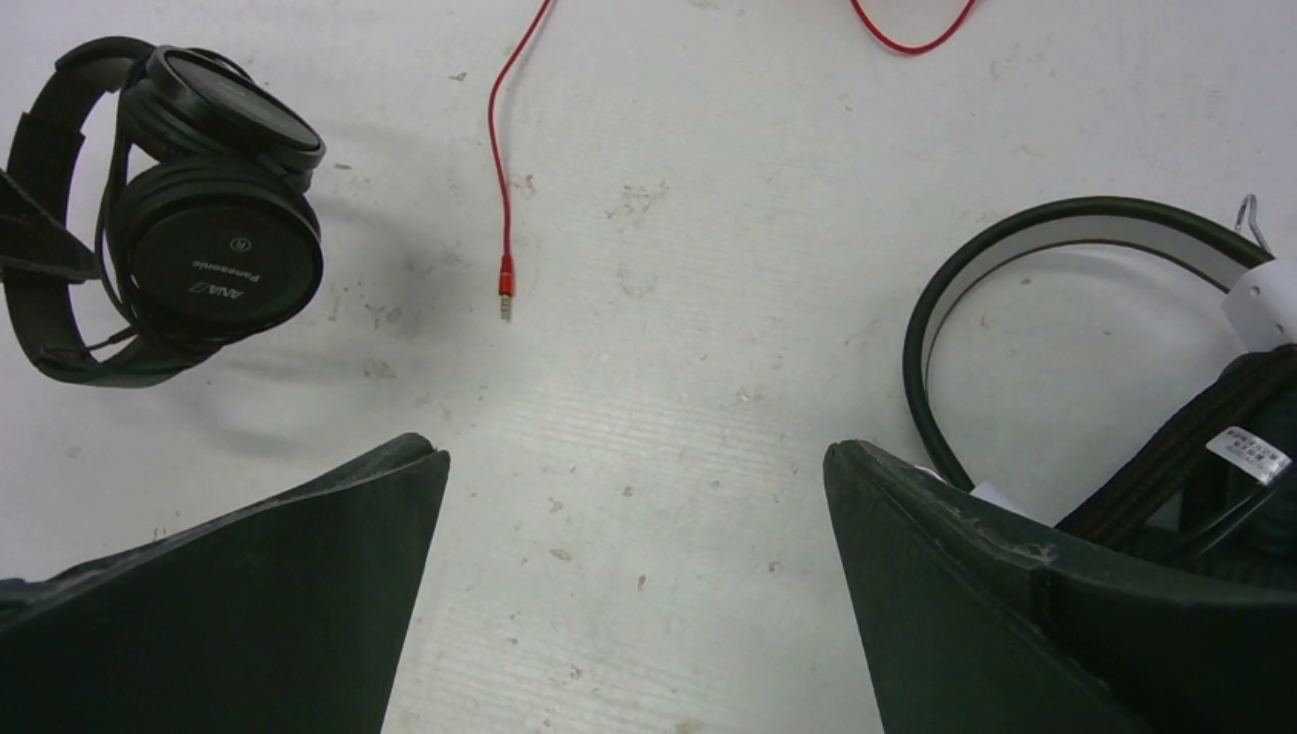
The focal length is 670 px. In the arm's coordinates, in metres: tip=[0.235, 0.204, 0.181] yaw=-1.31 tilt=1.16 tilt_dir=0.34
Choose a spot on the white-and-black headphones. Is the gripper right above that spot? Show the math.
White-and-black headphones: at (1071, 230)
Going straight down, the gripper lands at: (705, 505)
Gap right in the image ≈ 0.169 m
Gap up in the image ≈ 0.114 m
Image right, in the arm's axes = (cos(yaw), sin(yaw)) = (cos(-1.31), sin(-1.31)) = (0.258, -0.966)
Image up, in the arm's axes = (-sin(yaw), cos(yaw)) = (0.966, 0.258)
Move = gap right · image right + gap up · image up = 0.169 · (0.258, -0.966) + 0.114 · (0.966, 0.258) = (0.154, -0.134) m
Target = tip + move = (0.235, 0.204) + (0.154, -0.134) = (0.389, 0.070) m
Length of the move = √(0.154² + (-0.134)²) = 0.204 m
Lined up (within 0.02 m)? 0.204 ≥ 0.02, so no
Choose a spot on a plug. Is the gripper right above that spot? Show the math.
Plug: at (503, 282)
Going straight down, the gripper lands at: (705, 505)
Gap right in the image ≈ -0.107 m
Gap up in the image ≈ 0.123 m
Image right, in the arm's axes = (cos(yaw), sin(yaw)) = (cos(-1.31), sin(-1.31)) = (0.258, -0.966)
Image up, in the arm's axes = (-sin(yaw), cos(yaw)) = (0.966, 0.258)
Move = gap right · image right + gap up · image up = -0.107 · (0.258, -0.966) + 0.123 · (0.966, 0.258) = (0.091, 0.135) m
Target = tip + move = (0.235, 0.204) + (0.091, 0.135) = (0.326, 0.339) m
Length of the move = √(0.091² + 0.135²) = 0.163 m
Lined up (within 0.02 m)? 0.163 ≥ 0.02, so no
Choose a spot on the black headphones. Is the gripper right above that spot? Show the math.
Black headphones: at (214, 246)
Going straight down, the gripper lands at: (705, 505)
Gap right in the image ≈ -0.168 m
Gap up in the image ≈ 0.087 m
Image right, in the arm's axes = (cos(yaw), sin(yaw)) = (cos(-1.31), sin(-1.31)) = (0.258, -0.966)
Image up, in the arm's axes = (-sin(yaw), cos(yaw)) = (0.966, 0.258)
Move = gap right · image right + gap up · image up = -0.168 · (0.258, -0.966) + 0.087 · (0.966, 0.258) = (0.041, 0.185) m
Target = tip + move = (0.235, 0.204) + (0.041, 0.185) = (0.276, 0.389) m
Length of the move = √(0.041² + 0.185²) = 0.189 m
Lined up (within 0.02 m)? 0.189 ≥ 0.02, so no
